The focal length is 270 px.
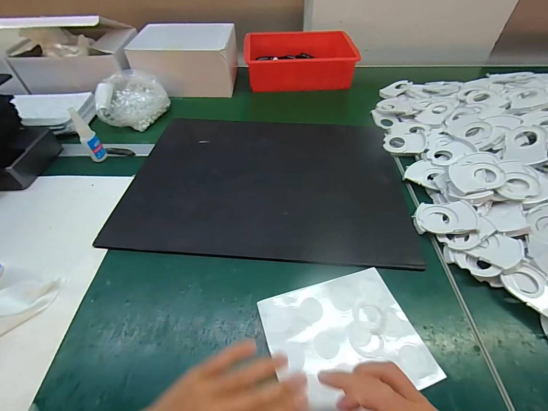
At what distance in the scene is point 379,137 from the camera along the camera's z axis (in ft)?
1.89

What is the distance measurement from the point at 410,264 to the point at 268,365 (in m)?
0.25

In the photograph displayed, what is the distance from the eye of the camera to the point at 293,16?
177.5 cm

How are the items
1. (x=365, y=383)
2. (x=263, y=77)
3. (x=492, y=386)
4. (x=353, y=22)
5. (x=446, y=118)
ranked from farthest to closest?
(x=353, y=22), (x=263, y=77), (x=446, y=118), (x=492, y=386), (x=365, y=383)

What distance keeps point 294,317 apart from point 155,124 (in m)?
0.55

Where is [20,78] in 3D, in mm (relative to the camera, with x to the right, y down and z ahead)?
(-619, -310, 669)

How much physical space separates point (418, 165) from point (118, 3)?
182.9 cm

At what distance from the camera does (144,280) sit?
38.0cm

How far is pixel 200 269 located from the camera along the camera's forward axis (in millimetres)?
391

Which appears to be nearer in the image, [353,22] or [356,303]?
[356,303]

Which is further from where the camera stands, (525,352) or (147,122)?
(147,122)

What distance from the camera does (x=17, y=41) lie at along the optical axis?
2.143 feet

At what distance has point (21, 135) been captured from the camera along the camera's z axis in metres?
0.53

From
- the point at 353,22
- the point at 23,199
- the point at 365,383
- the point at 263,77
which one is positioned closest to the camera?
the point at 365,383

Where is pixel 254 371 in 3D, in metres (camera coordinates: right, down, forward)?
(-0.018, 0.148, 0.244)

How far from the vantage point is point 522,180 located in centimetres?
42.3

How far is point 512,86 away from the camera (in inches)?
22.51

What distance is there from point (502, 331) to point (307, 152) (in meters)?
0.40

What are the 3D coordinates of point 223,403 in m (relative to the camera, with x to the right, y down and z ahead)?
(-0.043, 0.165, 0.229)

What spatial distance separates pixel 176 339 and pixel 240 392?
0.425 feet

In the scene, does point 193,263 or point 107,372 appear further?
point 193,263

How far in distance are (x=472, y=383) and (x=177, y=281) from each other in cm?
36.5

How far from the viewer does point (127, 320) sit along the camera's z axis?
34.4 centimetres
